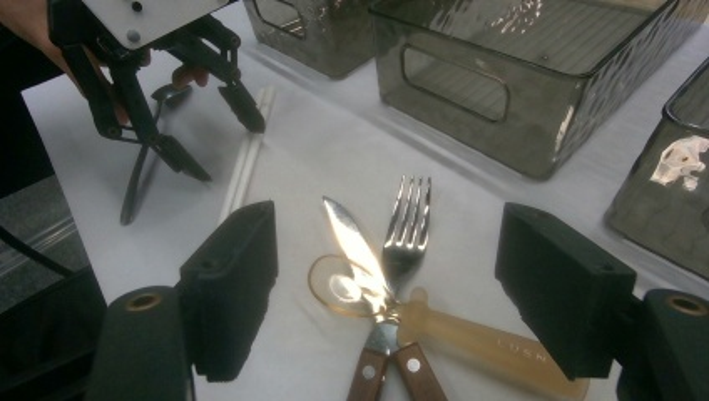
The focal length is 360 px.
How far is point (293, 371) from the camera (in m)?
0.18
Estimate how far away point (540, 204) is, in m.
0.22
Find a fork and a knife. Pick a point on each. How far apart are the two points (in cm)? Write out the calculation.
Fork: at (407, 231), depth ≈ 21.8 cm
Knife: at (380, 348), depth ≈ 17.1 cm
Gap across the image ≈ 5.5 cm
Depth gap = 21.8 − 17.1 = 4.7 cm
Straight-line distance = √(gap across the image² + depth gap²) = √(5.5² + 4.7²) = 7.2 cm
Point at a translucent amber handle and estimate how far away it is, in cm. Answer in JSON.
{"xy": [515, 356], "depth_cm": 15.3}
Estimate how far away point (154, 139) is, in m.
0.23
